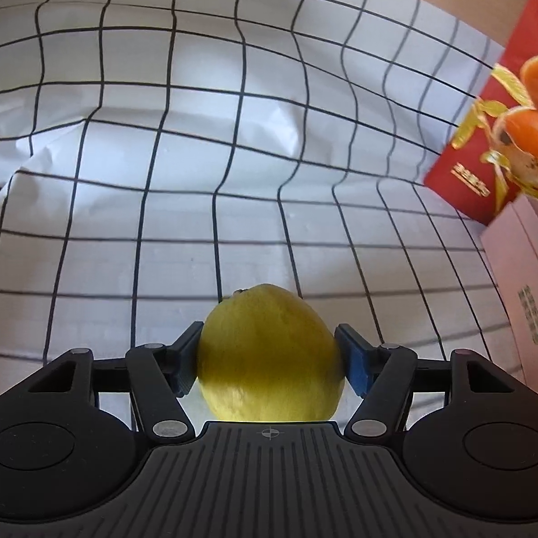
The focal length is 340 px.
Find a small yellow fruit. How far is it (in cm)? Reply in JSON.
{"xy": [268, 358], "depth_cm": 10.4}
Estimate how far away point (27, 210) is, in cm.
16.9
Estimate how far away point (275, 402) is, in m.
0.10
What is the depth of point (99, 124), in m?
0.18
